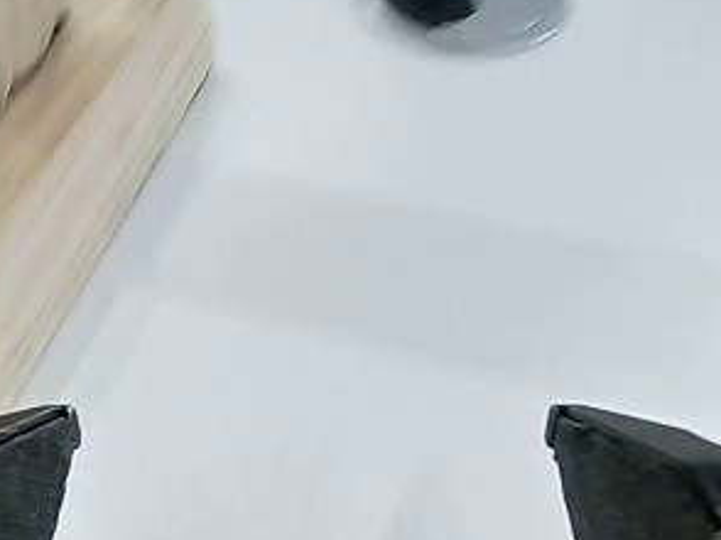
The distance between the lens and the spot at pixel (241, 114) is 19.1 cm.
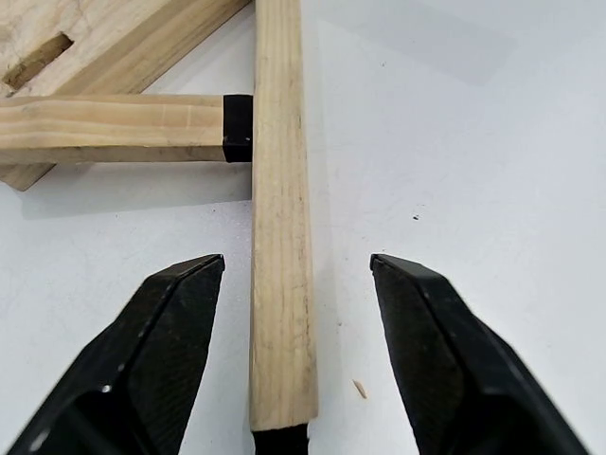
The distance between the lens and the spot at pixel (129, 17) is 13.7 cm.
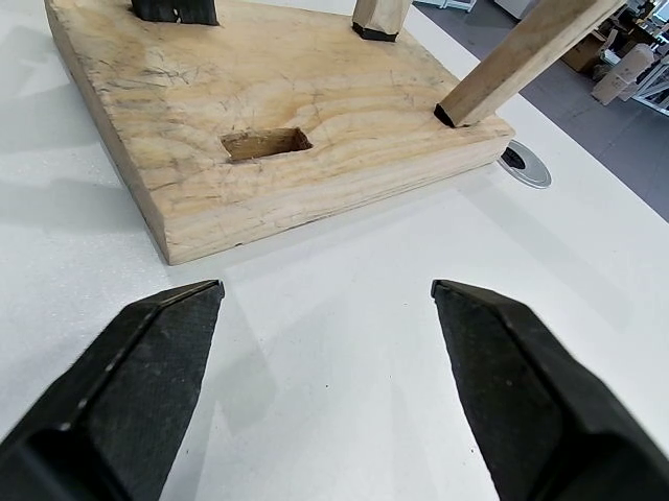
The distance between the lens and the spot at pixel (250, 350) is 11.7 cm.
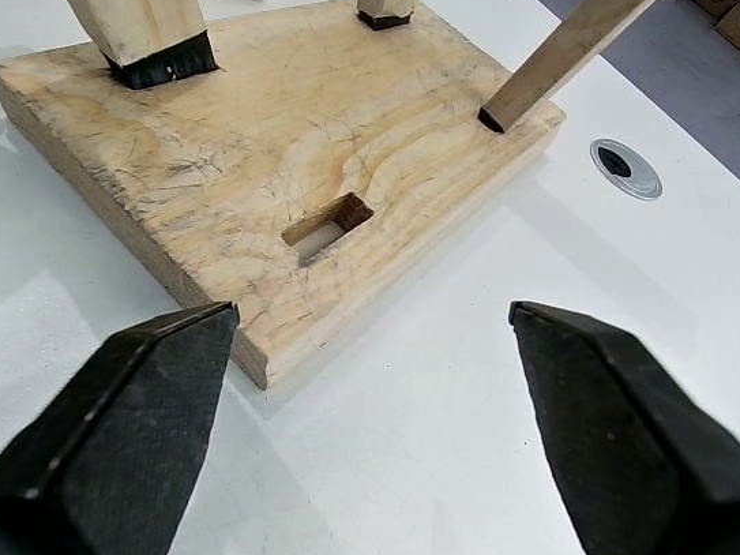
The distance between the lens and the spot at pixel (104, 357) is 6.7 cm.
